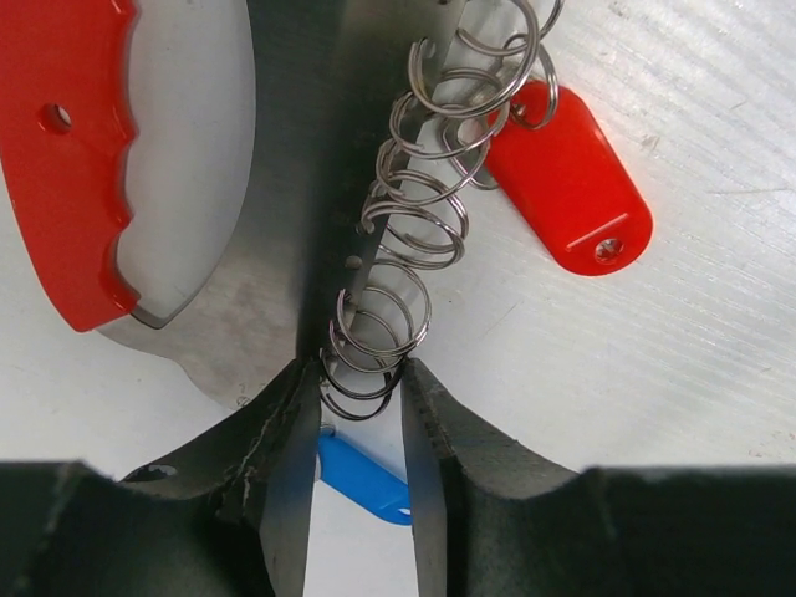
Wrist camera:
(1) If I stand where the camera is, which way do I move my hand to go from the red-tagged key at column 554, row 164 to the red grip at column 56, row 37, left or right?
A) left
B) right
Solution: A)
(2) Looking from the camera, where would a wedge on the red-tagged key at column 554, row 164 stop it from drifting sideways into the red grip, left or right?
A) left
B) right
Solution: A)
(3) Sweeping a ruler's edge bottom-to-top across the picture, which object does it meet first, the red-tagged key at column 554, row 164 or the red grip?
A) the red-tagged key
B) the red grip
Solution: A)
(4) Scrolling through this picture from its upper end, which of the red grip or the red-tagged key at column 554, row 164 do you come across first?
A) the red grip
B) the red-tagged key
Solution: A)
